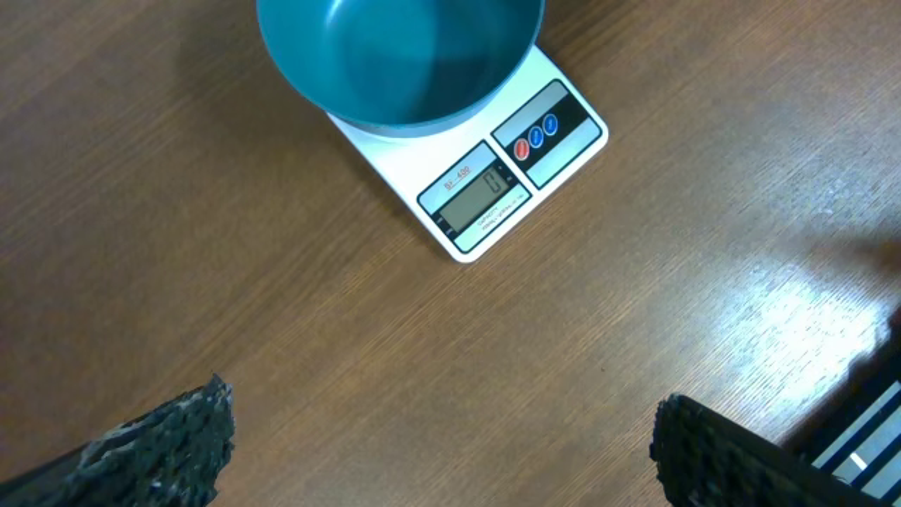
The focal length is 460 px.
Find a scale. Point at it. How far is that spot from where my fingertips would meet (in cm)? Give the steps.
Where the fingertips would meet: pixel (446, 415), depth ≈ 9.5 cm
Scale: pixel (473, 173), depth ≈ 33.5 cm
Ahead = object depth − fingertip depth = 33.5 − 9.5 = 24.0 cm
Right of the fingertips ≈ 1.7 cm
Down from the fingertips ≈ -9.2 cm
Total distance = √(ahead² + right² + down²) = √(24.0² + 1.7² + (-9.2)²) = 25.8 cm
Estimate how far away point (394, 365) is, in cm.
33.9
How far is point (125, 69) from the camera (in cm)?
36.9
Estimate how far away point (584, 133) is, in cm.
34.2
